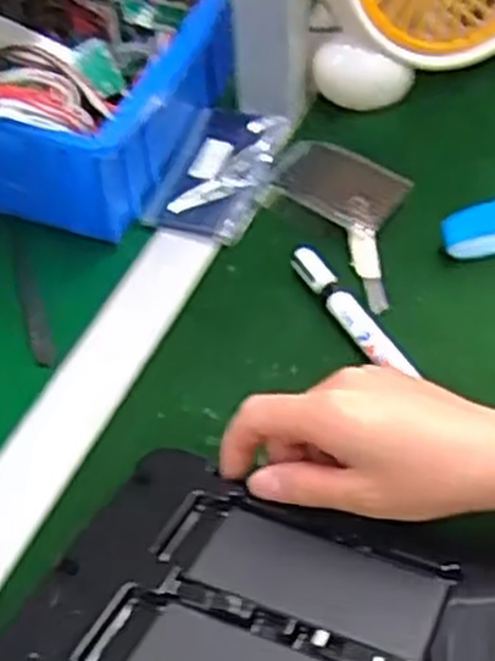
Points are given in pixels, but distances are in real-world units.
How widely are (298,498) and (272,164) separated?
27.0 cm

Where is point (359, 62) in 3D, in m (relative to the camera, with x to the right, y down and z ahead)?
(0.079, -0.186, 0.645)

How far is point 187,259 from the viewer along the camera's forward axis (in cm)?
57.7

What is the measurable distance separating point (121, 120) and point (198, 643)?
0.31m

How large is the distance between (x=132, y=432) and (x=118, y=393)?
0.108ft

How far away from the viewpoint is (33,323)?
549 mm

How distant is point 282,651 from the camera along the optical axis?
1.214ft

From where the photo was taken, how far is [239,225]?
58.3cm

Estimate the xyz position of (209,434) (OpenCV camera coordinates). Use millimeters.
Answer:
(-20, 57, 493)

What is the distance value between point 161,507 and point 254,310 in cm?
15.5

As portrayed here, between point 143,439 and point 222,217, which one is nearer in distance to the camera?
point 143,439

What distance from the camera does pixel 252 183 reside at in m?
0.60

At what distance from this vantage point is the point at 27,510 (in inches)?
18.57

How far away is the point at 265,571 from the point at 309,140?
33.1 centimetres

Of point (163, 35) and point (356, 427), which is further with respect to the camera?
point (163, 35)

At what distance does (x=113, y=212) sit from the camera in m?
0.60

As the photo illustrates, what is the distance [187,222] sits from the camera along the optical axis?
58.8cm

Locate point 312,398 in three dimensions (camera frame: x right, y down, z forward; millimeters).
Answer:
(30, 31, 412)

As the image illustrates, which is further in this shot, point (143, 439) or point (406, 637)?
point (143, 439)

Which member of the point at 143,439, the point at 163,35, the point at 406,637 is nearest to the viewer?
the point at 406,637

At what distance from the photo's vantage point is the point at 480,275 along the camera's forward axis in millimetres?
565

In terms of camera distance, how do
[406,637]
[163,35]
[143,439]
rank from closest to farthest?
1. [406,637]
2. [143,439]
3. [163,35]

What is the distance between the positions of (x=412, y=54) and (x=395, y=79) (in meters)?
0.02
